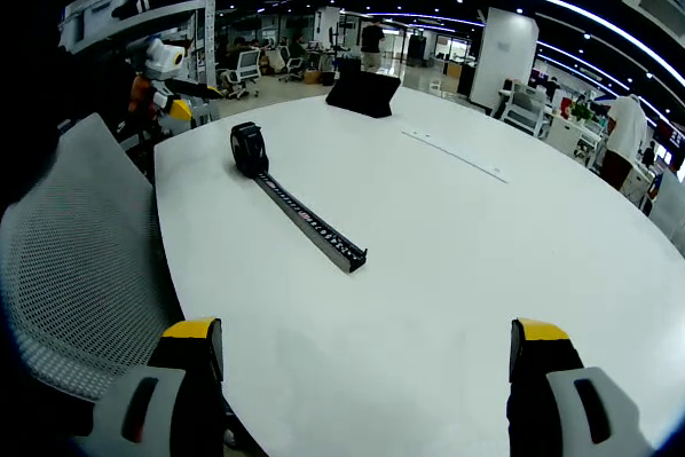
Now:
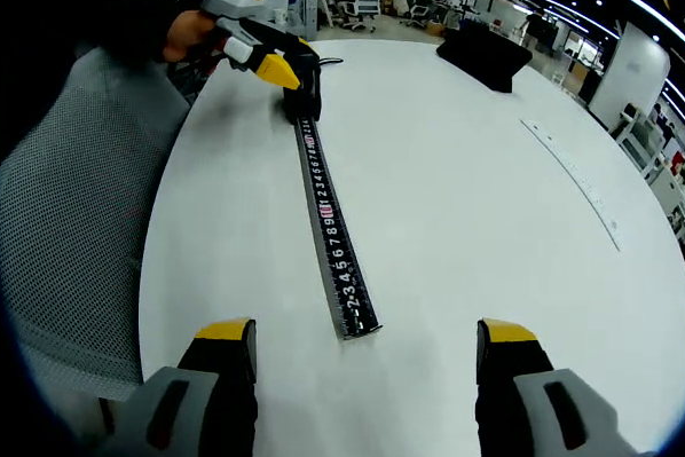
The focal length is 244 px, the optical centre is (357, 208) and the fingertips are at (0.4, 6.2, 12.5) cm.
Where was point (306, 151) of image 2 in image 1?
[274, 192]
